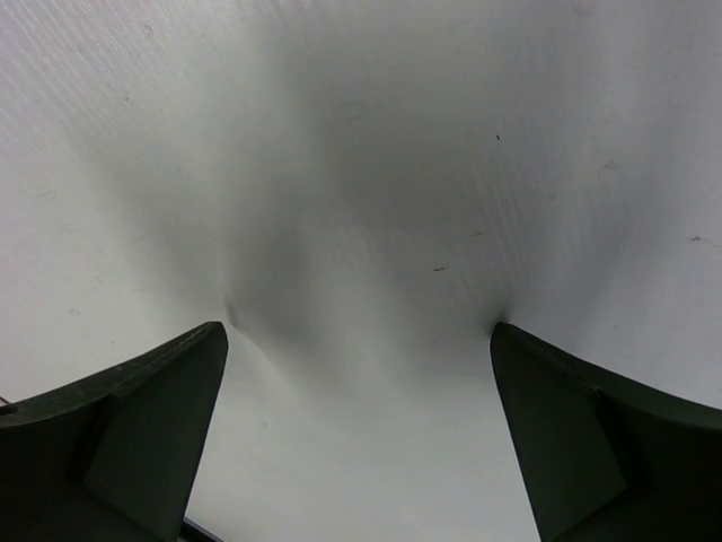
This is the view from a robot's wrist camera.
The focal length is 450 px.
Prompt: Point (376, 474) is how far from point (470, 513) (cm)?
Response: My estimate is 6.5 centimeters.

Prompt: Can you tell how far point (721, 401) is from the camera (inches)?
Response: About 6.3 inches from the camera.

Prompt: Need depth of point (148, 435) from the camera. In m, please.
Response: That's 0.096 meters.

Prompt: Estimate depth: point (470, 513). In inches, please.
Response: Point (470, 513) sits about 9.6 inches away.

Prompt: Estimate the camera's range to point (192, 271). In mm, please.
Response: Estimated at 141 millimeters.

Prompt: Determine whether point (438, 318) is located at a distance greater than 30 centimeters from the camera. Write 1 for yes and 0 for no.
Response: 0

